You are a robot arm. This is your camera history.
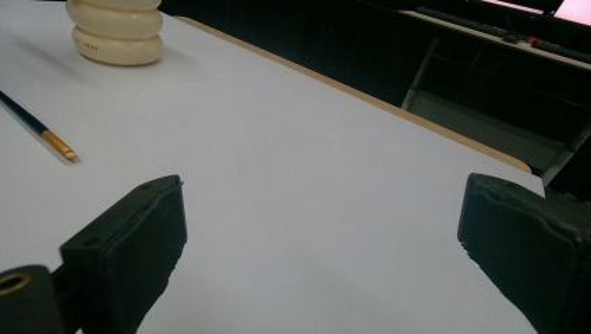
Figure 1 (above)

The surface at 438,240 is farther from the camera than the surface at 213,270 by 2.6 inches.
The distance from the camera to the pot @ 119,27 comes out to 13.8 inches.
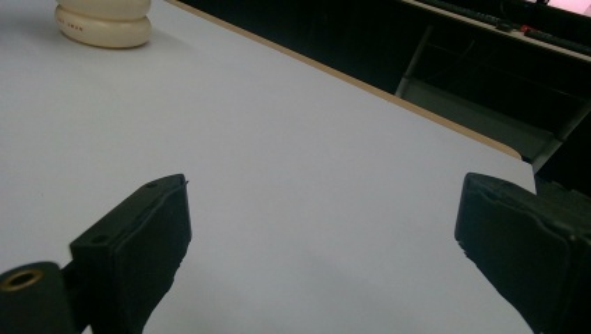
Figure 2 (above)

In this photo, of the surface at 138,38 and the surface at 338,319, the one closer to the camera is the surface at 338,319.
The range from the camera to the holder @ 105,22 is 13.6 inches.
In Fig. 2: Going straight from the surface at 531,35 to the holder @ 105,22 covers 57.7 inches.
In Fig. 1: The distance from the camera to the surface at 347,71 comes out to 69.3 inches.
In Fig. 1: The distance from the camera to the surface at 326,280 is 7.4 inches.
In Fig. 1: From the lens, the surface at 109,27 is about 13.6 inches away.
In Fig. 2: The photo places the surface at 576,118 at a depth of 53.6 inches.
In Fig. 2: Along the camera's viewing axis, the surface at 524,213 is 2.6 inches out.
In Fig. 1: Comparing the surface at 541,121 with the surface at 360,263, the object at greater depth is the surface at 541,121.
